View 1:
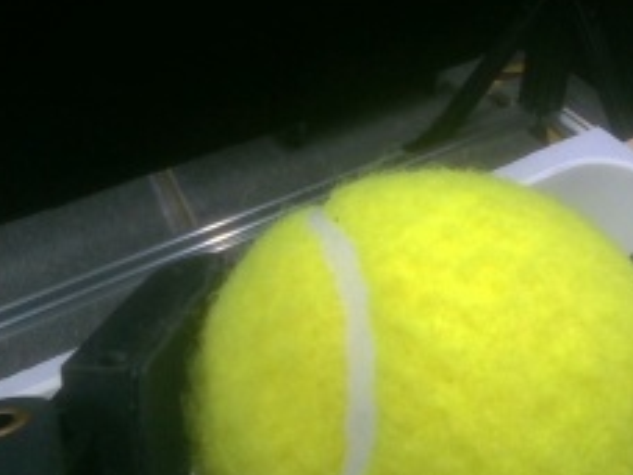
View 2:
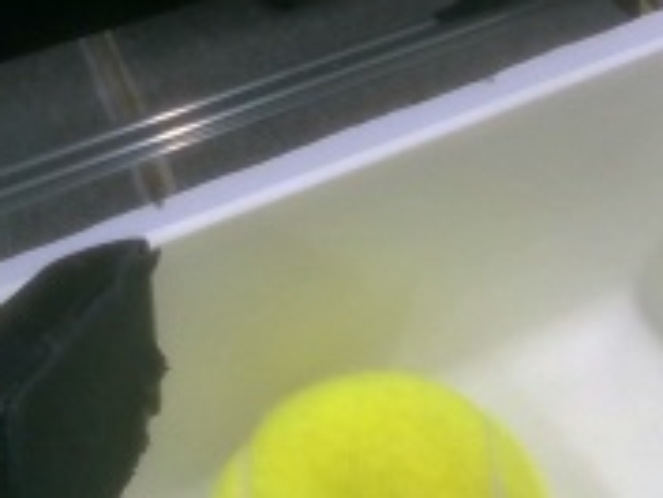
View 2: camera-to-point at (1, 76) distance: 129.6 cm
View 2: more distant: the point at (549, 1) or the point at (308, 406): The point at (549, 1)
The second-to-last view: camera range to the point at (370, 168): 136.8 cm
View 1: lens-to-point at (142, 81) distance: 103.8 cm
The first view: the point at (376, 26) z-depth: 115.5 cm
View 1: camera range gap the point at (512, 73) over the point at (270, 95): 36.9 cm
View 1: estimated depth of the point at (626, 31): 116.6 cm
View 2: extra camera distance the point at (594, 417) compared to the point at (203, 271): 6.6 cm
